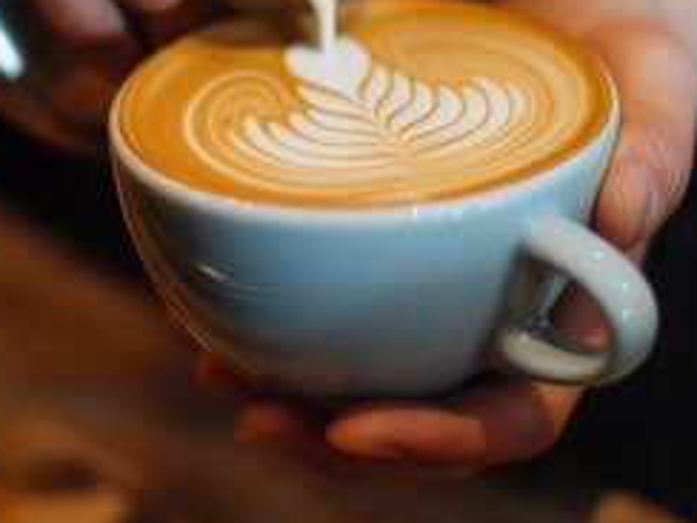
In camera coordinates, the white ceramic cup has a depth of 72 cm.
